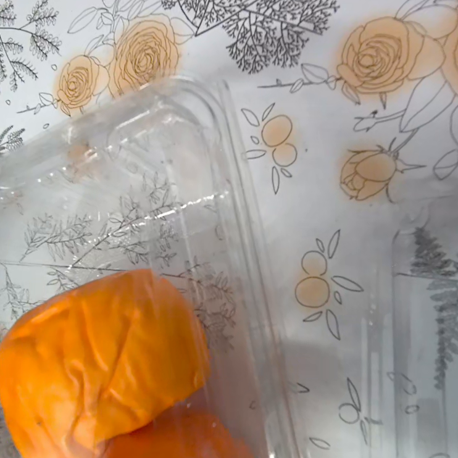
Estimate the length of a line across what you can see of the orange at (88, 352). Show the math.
Physical size: about 4.8 cm
Edges: (55, 297), (136, 429)
Size in pixels = sqrt((136 - 55)^2 + (429 - 297)^2) = 155 px
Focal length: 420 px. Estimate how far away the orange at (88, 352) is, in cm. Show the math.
Depth = focal length * physical size / size in pixels = 420 * 4.8 / 155 = 13.0 cm
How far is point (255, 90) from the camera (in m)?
0.17
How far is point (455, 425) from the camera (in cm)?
13.4
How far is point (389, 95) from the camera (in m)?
0.15
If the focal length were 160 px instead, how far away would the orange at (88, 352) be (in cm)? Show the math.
Depth = focal length * physical size / size in pixels = 160 * 4.8 / 155 = 5.0 cm
